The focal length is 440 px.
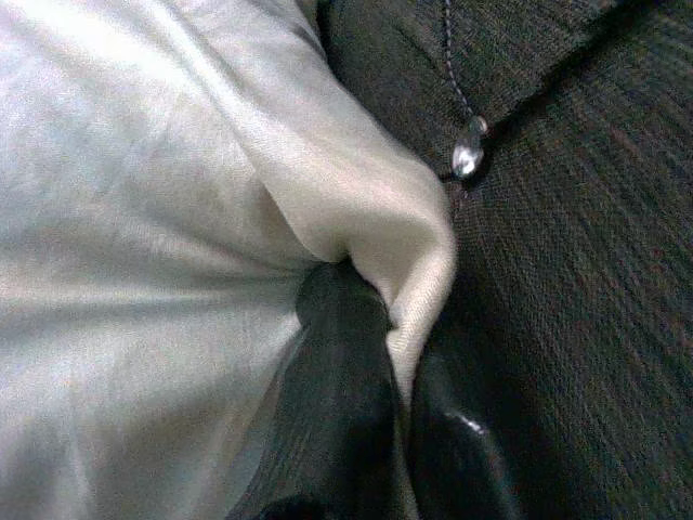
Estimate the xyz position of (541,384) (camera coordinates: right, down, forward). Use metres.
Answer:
(0.034, 0.022, 0.076)

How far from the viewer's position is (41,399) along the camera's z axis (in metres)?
0.07

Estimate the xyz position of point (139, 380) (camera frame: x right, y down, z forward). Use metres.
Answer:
(-0.035, 0.021, 0.075)

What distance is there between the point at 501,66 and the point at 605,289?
44 mm

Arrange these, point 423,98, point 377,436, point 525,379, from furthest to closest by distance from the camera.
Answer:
1. point 423,98
2. point 525,379
3. point 377,436

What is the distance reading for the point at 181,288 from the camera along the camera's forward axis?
8.2 cm

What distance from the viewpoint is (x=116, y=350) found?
0.250ft

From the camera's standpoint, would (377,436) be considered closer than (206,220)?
Yes

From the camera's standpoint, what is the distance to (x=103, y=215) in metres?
0.08

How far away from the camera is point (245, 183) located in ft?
0.26

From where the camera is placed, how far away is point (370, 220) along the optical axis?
7.1 centimetres

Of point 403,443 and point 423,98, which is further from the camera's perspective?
point 423,98

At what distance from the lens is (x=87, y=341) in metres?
0.08

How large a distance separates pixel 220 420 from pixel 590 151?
76 millimetres

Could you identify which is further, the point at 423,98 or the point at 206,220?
the point at 423,98

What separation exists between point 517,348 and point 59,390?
0.08m

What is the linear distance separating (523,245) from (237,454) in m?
0.06

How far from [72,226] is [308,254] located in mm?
42

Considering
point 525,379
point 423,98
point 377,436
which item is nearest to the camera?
point 377,436

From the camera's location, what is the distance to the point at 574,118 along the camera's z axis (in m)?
0.07

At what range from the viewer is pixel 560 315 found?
0.07 meters

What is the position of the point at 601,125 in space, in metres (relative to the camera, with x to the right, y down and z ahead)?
(0.039, -0.020, 0.066)
